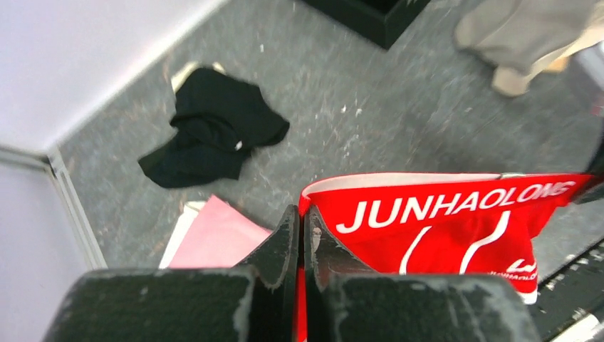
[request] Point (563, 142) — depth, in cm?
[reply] Around 40.6 centimeters
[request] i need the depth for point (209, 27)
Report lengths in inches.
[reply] Around 24.0 inches
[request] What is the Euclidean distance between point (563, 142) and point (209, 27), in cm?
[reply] Around 62.5 centimeters
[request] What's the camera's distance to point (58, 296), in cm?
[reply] Around 52.8 centimeters
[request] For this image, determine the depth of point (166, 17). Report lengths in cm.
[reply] Around 59.3 centimeters
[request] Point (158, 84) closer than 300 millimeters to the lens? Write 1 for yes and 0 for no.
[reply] 0
